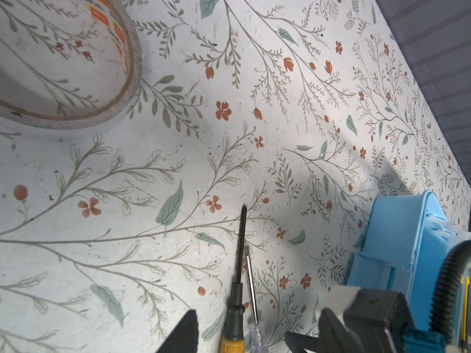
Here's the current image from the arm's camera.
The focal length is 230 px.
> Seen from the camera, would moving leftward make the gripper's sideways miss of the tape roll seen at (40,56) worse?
no
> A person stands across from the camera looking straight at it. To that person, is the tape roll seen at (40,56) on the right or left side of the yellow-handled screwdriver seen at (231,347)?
right
